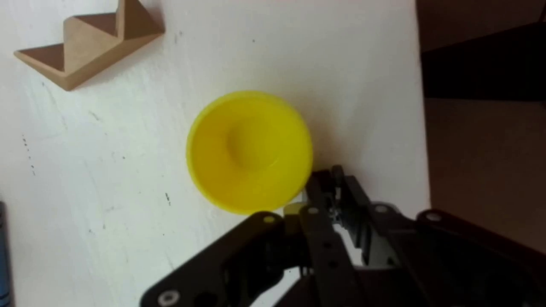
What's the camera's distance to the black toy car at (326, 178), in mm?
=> 167 mm
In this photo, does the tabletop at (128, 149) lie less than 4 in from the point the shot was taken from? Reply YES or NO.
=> NO
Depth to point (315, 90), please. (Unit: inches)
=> 6.7 in
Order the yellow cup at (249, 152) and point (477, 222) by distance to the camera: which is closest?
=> the yellow cup at (249, 152)
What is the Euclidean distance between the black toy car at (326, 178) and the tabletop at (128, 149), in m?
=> 0.113 m
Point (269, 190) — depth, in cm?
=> 15.7 cm
